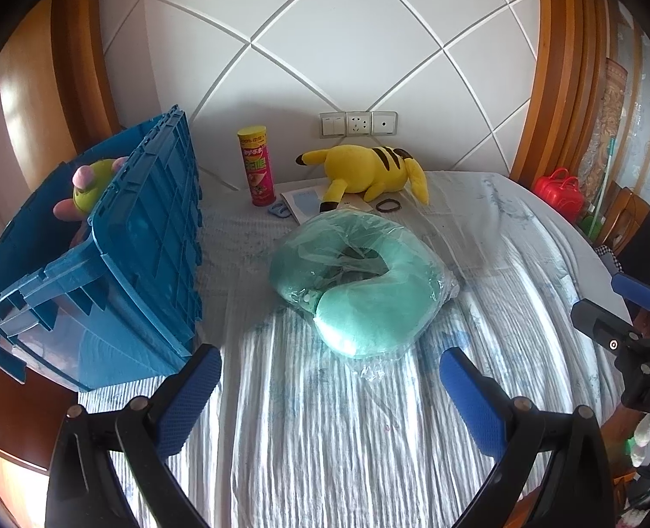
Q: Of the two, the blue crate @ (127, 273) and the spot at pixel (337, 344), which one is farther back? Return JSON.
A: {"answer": "spot at pixel (337, 344)"}
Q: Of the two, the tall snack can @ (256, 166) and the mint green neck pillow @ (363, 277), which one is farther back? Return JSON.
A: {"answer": "tall snack can"}
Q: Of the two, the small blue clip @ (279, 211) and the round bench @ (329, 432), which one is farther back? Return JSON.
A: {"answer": "small blue clip"}
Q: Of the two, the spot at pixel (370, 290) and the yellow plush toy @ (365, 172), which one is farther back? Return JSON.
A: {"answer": "yellow plush toy @ (365, 172)"}
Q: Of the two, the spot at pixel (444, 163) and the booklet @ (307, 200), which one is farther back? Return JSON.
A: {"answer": "spot at pixel (444, 163)"}
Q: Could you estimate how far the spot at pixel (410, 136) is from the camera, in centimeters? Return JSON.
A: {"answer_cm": 81.4}
